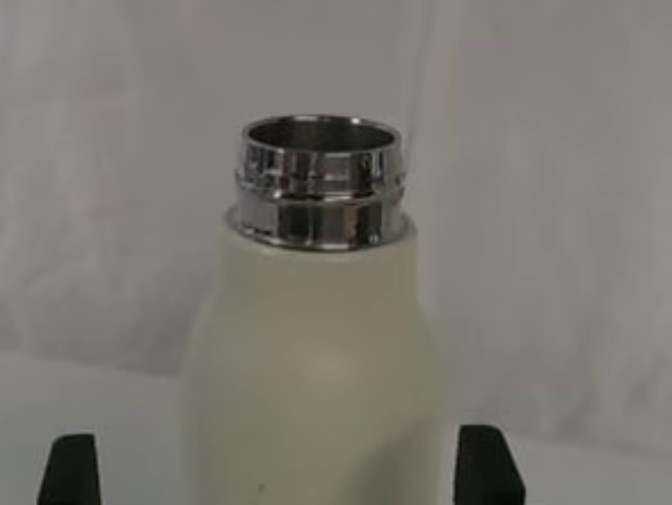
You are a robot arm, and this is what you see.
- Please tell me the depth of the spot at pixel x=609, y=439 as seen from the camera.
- 571 mm
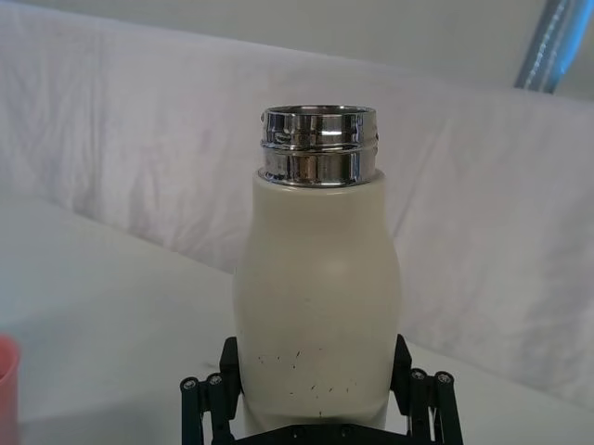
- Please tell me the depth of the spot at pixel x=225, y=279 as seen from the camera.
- 512 mm
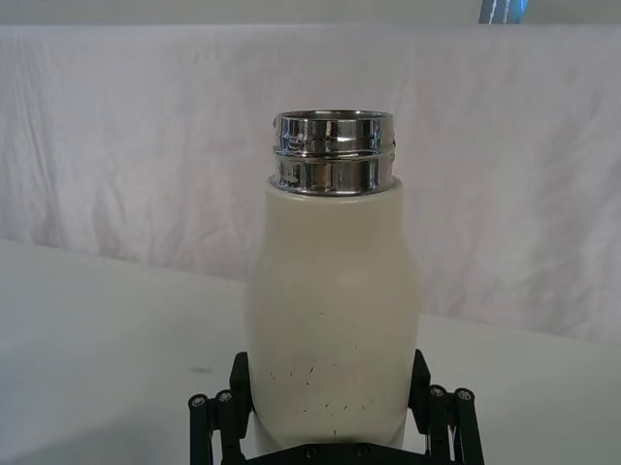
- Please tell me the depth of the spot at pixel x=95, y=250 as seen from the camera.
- 640 mm
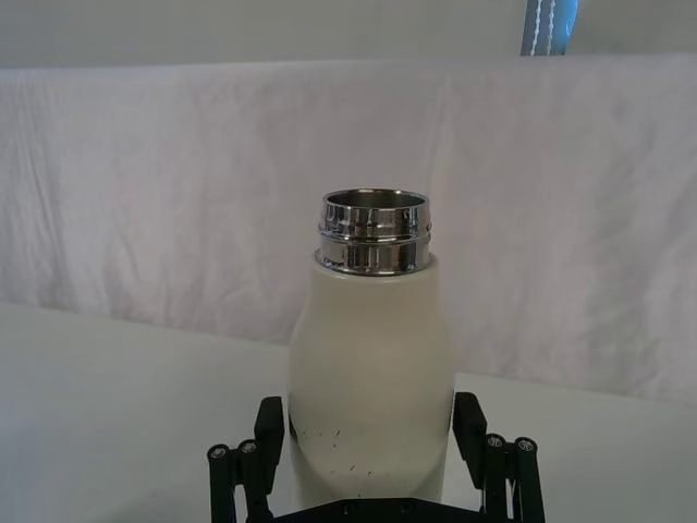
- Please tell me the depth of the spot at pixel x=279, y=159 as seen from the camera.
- 496 mm
